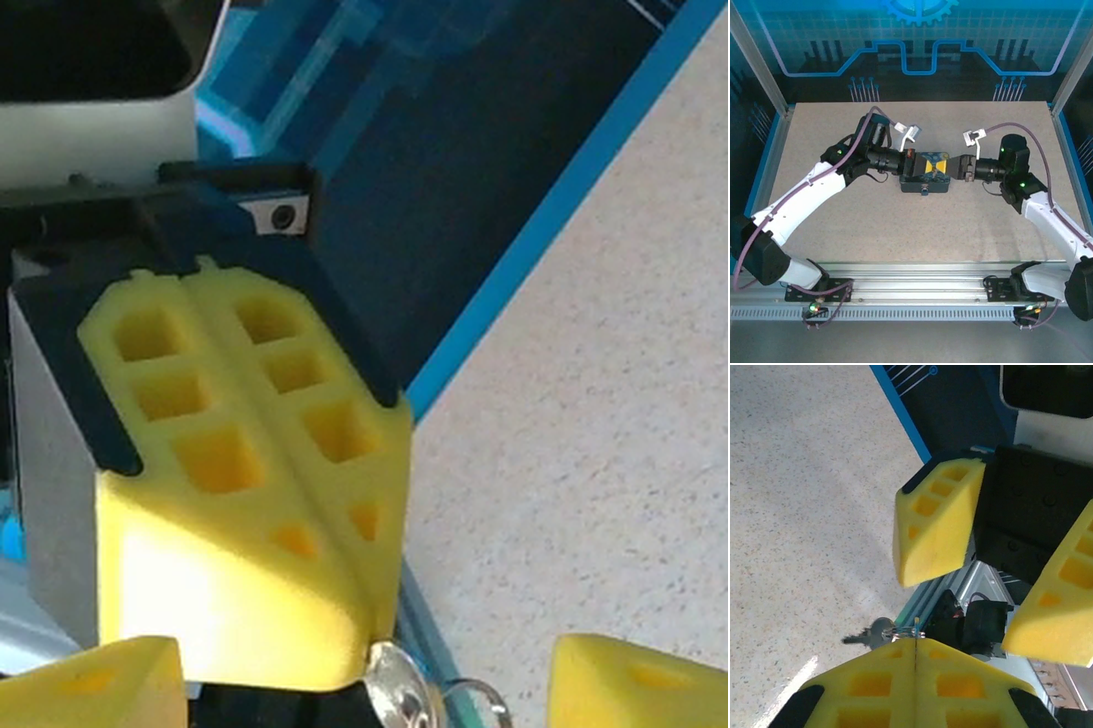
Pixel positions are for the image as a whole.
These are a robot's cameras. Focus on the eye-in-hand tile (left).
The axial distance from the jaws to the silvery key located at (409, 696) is 1.0 cm.
